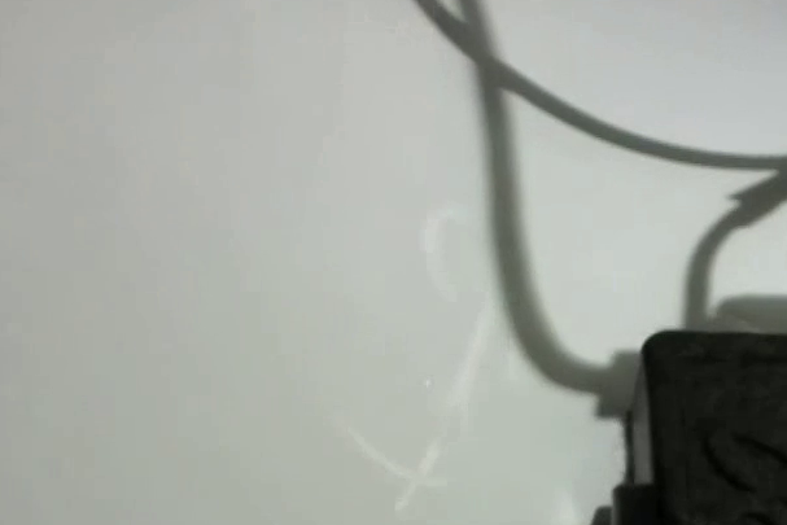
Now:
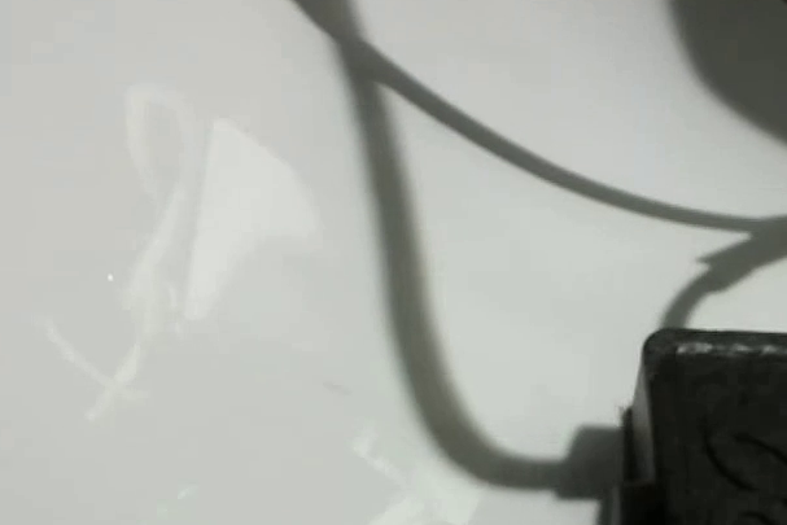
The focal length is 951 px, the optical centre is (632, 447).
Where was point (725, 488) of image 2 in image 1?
moved
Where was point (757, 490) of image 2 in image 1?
moved
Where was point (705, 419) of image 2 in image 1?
moved
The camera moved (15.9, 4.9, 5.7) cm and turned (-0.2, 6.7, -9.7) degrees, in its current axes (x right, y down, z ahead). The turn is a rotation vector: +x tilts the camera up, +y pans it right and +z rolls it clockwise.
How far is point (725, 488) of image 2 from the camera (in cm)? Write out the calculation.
Match in image 1: it moved, so can't triangulate
Estimated depth ≈ 16.7 cm
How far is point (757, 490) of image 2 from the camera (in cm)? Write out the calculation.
Match in image 1: it moved, so can't triangulate
Estimated depth ≈ 16.7 cm
